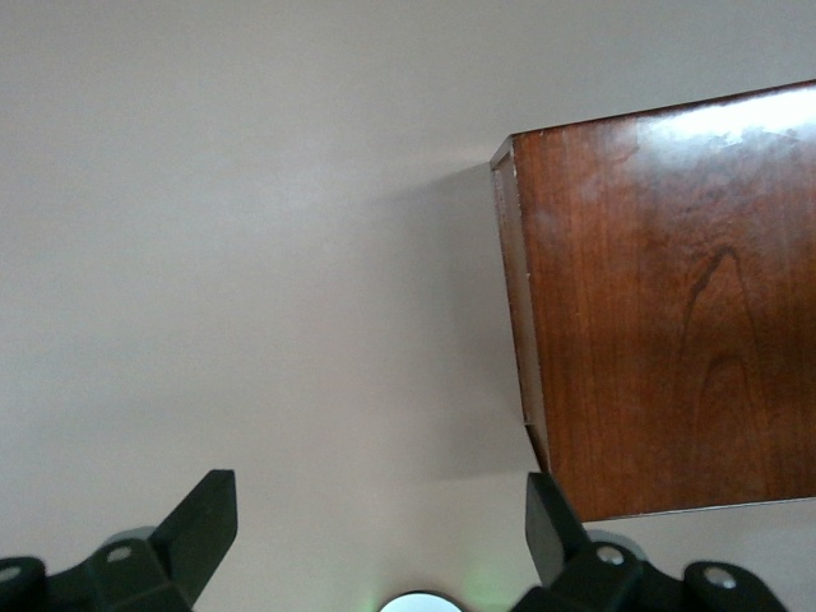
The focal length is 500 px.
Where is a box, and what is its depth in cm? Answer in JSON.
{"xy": [663, 306], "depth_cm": 40.1}
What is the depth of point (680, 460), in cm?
42.5
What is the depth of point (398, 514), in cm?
69.2
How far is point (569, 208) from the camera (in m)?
0.39
